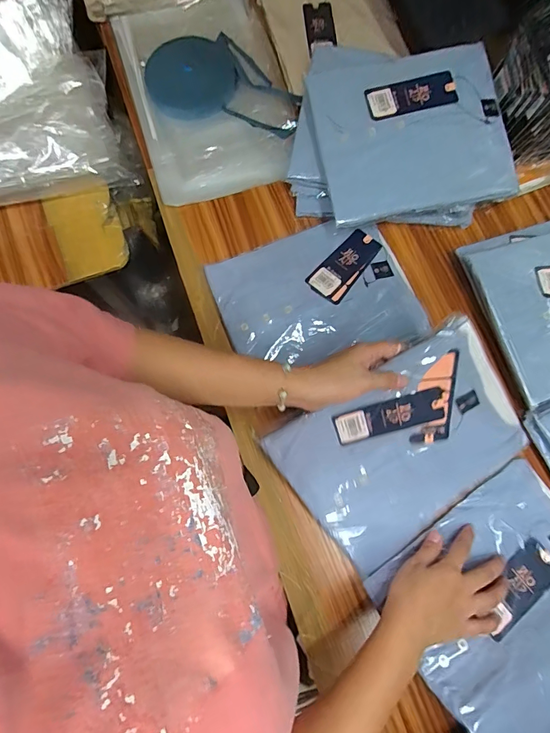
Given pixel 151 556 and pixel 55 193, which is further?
pixel 55 193

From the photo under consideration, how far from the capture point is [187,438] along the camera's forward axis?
0.248m

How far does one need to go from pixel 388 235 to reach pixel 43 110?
1.665 feet

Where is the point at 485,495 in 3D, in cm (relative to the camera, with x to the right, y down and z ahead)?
(25.9, 15.9, 49.1)

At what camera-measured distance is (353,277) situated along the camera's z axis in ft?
1.799

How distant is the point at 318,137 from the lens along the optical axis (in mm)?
536

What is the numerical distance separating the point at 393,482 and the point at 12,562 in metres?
0.407

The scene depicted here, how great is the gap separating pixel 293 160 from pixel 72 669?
22.79 inches

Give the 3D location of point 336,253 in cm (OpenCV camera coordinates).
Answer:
(8.6, -15.8, 56.1)

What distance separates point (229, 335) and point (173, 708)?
40.2 cm

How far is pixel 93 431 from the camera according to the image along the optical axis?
204 mm

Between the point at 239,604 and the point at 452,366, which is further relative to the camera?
the point at 452,366

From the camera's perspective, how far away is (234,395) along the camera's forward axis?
0.382 meters

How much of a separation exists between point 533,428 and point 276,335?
0.338 m

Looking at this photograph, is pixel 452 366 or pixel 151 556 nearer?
pixel 151 556

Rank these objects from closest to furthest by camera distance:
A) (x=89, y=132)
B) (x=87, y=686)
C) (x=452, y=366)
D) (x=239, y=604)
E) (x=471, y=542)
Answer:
(x=87, y=686) < (x=239, y=604) < (x=452, y=366) < (x=471, y=542) < (x=89, y=132)

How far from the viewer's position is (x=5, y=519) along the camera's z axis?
15.7 cm

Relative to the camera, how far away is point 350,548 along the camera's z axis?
0.470 meters

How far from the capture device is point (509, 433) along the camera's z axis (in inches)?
18.29

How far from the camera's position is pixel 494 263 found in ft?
1.713

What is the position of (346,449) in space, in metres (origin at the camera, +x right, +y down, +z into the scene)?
(0.082, 0.095, 0.455)

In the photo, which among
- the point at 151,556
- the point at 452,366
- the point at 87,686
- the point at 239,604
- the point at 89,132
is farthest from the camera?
the point at 89,132

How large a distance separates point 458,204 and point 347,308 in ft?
0.681
